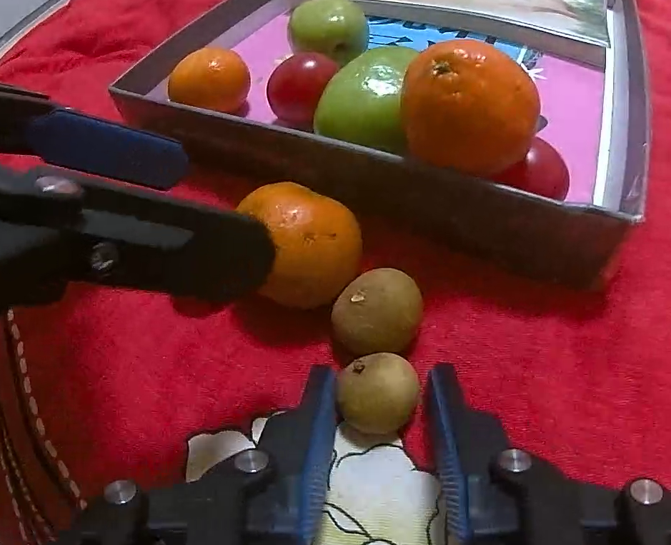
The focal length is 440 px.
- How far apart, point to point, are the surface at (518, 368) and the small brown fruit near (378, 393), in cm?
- 4.2 cm
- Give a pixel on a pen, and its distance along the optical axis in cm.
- I can't spot any pen.
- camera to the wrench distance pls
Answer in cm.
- I don't see any wrench in this image.
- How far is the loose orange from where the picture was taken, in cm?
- 12.0 cm
